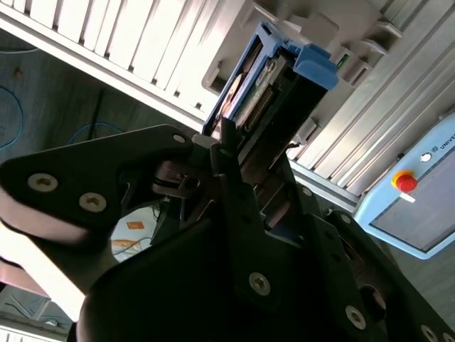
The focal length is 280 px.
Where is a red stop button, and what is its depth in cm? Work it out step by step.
Position in the image: (405, 182)
Edges: (396, 172), (413, 189)
Span in pixels = sqrt((413 - 396)**2 + (189 - 172)**2) = 24 px
True span ~ 3.8 cm
Depth = focal length * true span / span in pixels = 280 * 3.8 / 24 = 44.3 cm
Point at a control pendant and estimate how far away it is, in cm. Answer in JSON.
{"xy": [426, 206], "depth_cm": 51.8}
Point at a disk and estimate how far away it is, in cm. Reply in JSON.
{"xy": [270, 93], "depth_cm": 13.6}
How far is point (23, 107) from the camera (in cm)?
134.8
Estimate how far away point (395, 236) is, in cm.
55.0
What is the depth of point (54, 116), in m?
1.36
